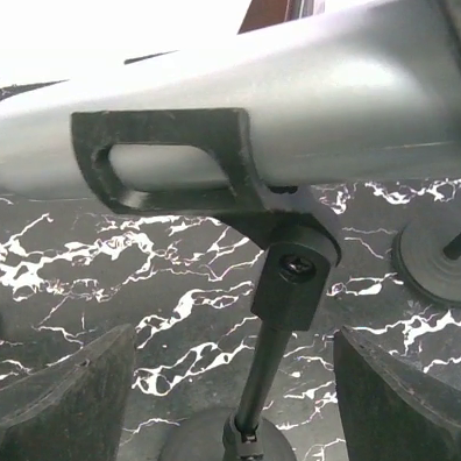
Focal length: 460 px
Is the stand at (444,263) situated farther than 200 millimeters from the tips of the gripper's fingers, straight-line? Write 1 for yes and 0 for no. 1
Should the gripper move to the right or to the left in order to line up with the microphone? right
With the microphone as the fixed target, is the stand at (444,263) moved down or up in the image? up
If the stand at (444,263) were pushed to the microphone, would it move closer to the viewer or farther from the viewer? closer
